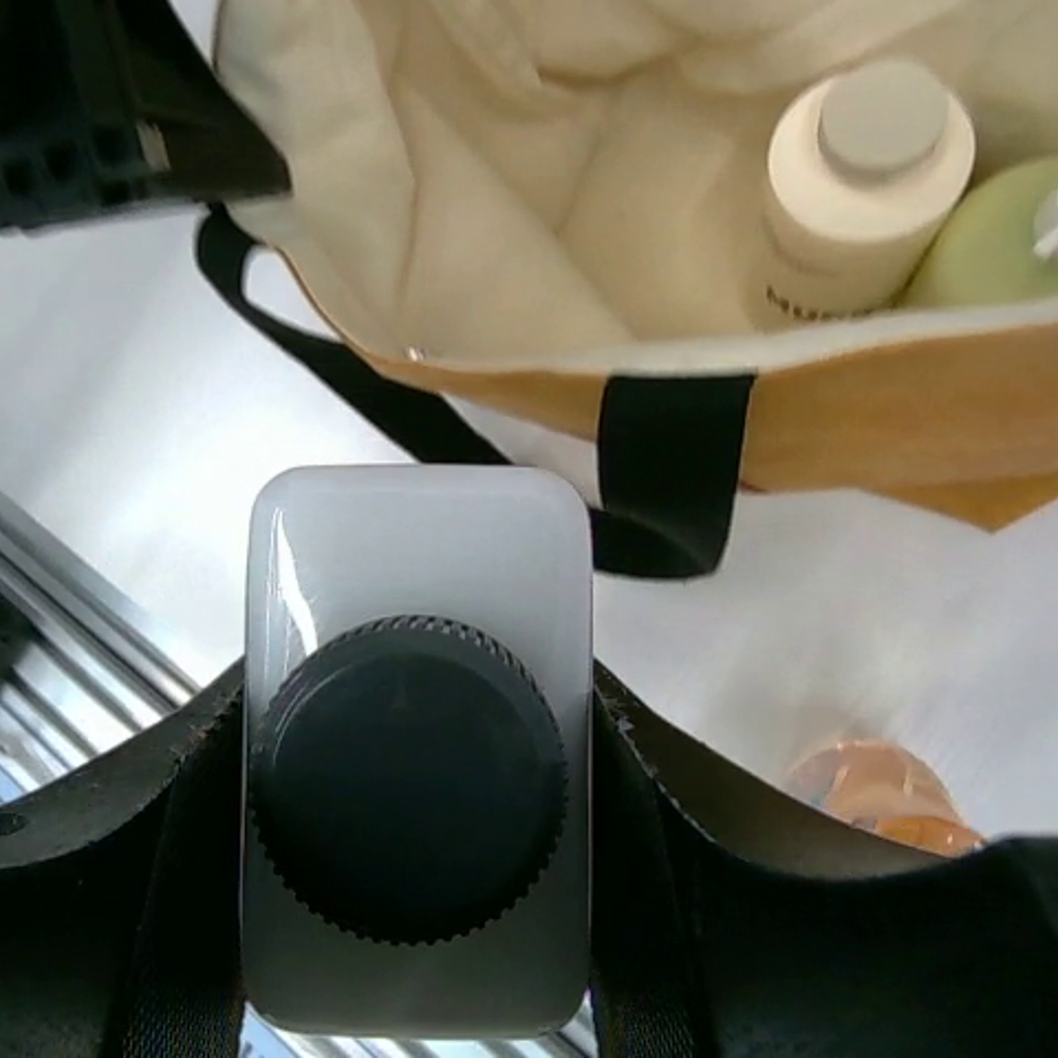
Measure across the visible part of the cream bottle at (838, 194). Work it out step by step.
Actual size ~ 6.3 cm
Opposite edges: (765, 183), (947, 212)
Size in the image = sqrt((947 - 765)**2 + (212 - 183)**2) = 184 px
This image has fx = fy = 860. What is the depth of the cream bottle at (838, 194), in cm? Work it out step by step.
Distance = focal length * actual size / size in the image = 860 * 6.3 / 184 = 29.4 cm
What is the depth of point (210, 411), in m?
0.509
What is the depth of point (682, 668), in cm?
42.3
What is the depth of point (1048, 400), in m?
0.211
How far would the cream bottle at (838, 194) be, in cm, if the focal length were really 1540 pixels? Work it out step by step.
Distance = focal length * actual size / size in the image = 1540 * 6.3 / 184 = 52.7 cm
